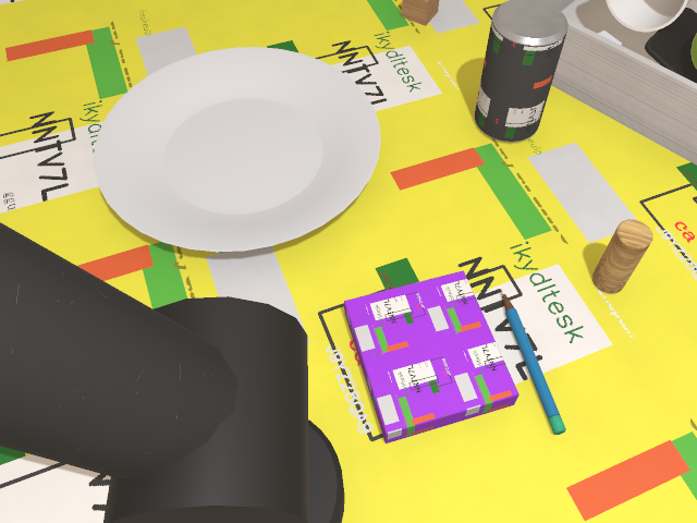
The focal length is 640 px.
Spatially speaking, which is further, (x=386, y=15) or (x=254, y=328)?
(x=386, y=15)

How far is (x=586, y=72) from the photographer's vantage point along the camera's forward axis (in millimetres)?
635

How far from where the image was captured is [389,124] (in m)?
0.648

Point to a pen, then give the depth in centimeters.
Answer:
(534, 367), 48.4 centimeters

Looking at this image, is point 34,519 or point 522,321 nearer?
point 34,519

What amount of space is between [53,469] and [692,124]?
608mm

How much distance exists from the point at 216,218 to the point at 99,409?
357 millimetres

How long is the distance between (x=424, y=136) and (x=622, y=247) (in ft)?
0.774

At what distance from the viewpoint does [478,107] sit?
0.624 m

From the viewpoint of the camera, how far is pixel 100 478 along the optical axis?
45.8 centimetres

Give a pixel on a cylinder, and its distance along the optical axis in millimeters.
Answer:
(622, 256), 487 millimeters

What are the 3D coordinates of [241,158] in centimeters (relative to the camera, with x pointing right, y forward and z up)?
(-10.1, 62.0, 9.8)

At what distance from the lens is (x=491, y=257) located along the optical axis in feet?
1.816

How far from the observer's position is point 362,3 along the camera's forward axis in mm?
762

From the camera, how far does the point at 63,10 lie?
0.761 meters

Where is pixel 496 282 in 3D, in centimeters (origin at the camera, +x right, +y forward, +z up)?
(12.5, 53.9, -1.8)

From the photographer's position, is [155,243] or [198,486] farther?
[155,243]

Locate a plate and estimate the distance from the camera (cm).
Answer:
(236, 149), 62.6 cm

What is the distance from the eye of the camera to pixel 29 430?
224mm

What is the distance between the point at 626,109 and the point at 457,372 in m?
0.344
